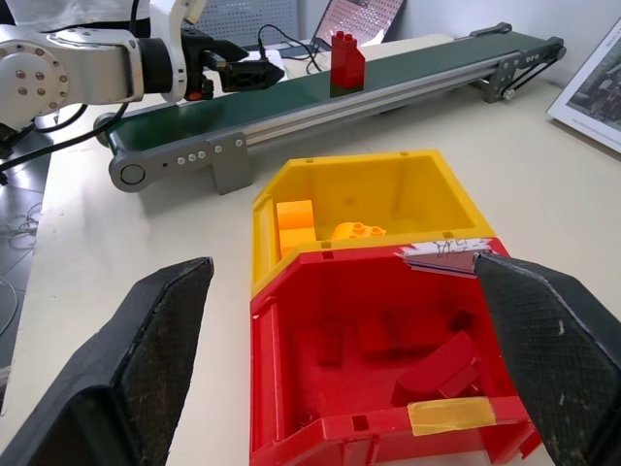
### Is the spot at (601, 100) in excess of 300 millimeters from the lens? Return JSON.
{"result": true}

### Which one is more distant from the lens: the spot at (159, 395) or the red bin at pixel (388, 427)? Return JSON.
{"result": "red bin at pixel (388, 427)"}

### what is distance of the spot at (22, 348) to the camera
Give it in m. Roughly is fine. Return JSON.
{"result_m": 0.30}

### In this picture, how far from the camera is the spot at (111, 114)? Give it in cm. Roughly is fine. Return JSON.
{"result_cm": 41}

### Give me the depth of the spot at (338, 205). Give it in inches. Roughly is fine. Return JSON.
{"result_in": 15}

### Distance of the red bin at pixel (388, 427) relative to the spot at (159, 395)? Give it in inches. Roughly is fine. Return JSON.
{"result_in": 6}

